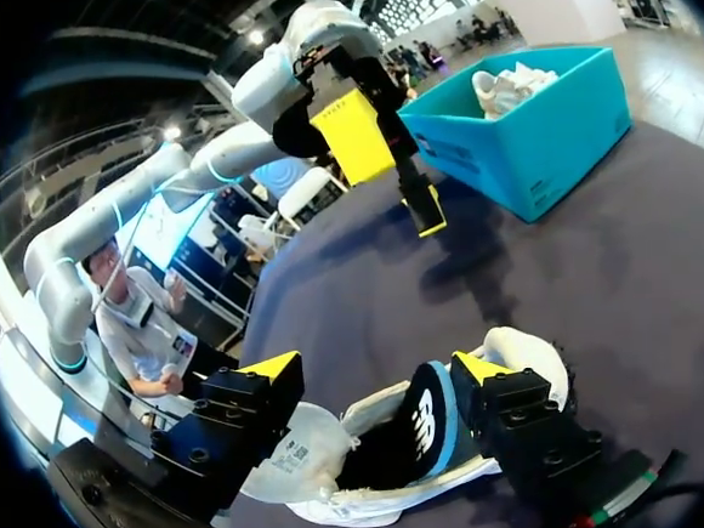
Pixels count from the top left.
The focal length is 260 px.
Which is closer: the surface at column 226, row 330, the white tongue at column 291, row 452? white tongue at column 291, row 452
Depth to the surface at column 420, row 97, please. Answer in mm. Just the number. 462
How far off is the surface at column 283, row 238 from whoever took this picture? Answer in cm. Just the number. 402.9
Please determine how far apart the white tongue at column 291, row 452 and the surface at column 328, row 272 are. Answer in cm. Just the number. 41.9
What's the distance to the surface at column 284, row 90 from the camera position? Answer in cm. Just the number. 25.3
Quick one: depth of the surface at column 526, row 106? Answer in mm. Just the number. 168
